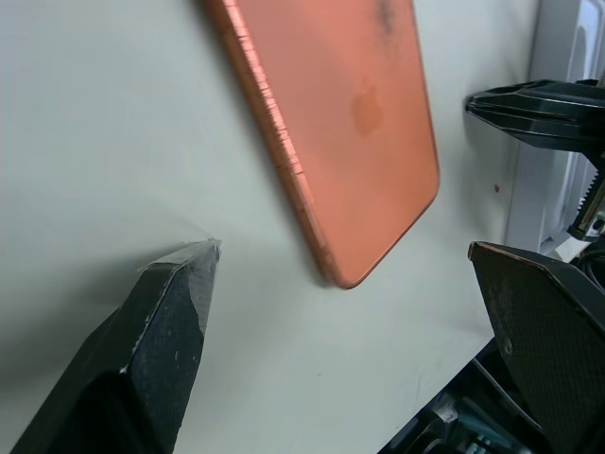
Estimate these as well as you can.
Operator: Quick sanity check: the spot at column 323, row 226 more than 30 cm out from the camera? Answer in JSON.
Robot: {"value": false}
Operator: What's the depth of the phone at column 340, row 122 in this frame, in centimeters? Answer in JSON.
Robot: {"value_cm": 12.0}
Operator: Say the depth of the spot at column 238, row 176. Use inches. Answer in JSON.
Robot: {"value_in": 4.2}
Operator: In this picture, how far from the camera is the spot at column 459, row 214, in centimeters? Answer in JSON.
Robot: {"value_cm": 20.8}
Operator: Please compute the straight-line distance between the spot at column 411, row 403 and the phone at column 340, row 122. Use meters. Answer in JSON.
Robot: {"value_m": 0.179}
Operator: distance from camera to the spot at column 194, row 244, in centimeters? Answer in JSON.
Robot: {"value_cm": 9.6}
